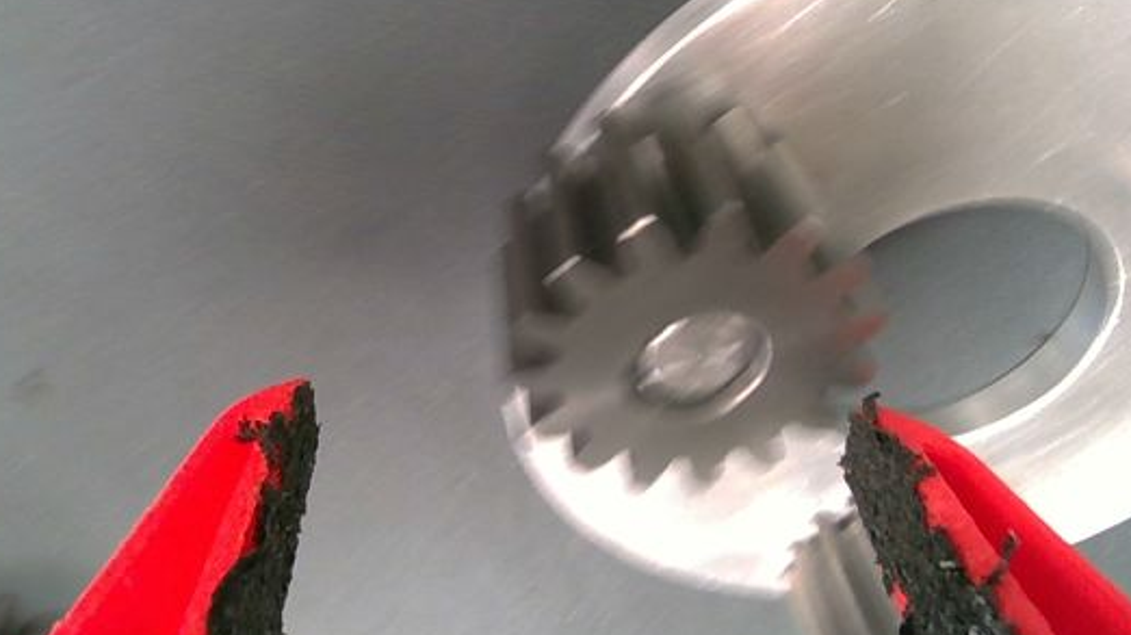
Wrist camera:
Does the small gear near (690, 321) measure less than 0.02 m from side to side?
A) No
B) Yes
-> A)
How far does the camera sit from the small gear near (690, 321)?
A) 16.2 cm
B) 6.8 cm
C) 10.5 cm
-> C)
